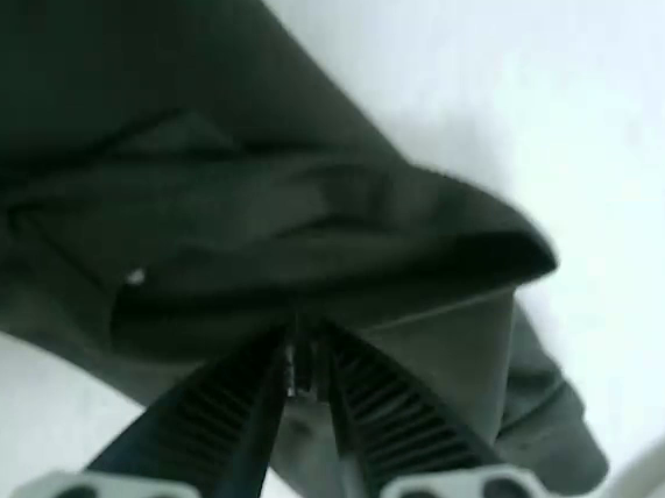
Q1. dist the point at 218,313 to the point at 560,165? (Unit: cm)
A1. Around 10.2 cm, point to point.

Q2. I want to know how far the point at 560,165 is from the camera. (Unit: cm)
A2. 14.4 cm.

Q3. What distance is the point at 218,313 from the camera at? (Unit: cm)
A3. The point at 218,313 sits about 14.3 cm away.

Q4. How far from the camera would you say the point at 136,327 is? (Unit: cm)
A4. 14.3 cm from the camera.

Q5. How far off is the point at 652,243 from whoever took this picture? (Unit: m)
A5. About 0.151 m.

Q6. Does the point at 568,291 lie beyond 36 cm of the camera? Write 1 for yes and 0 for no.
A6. 0

